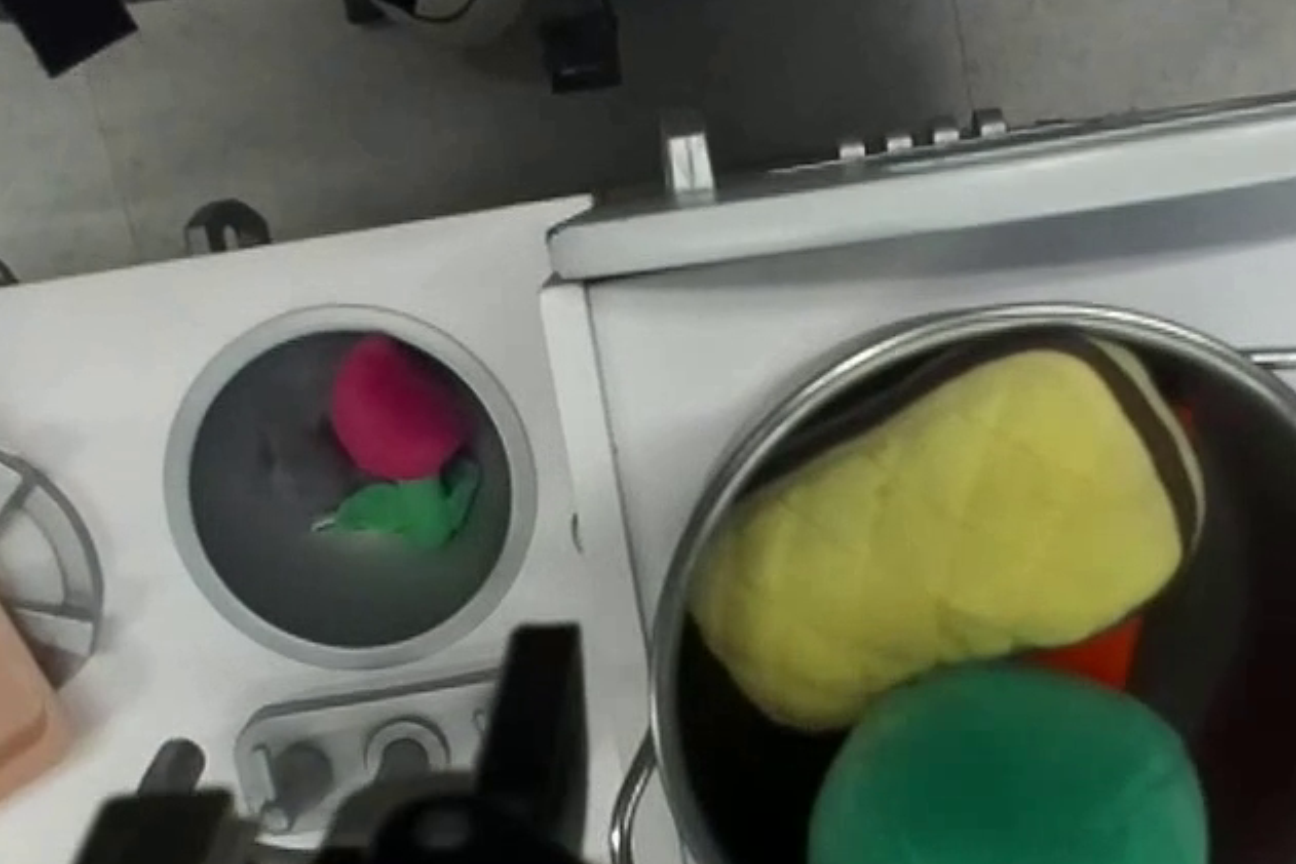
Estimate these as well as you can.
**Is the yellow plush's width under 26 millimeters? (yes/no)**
No.

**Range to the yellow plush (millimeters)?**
227

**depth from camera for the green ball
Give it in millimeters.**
218

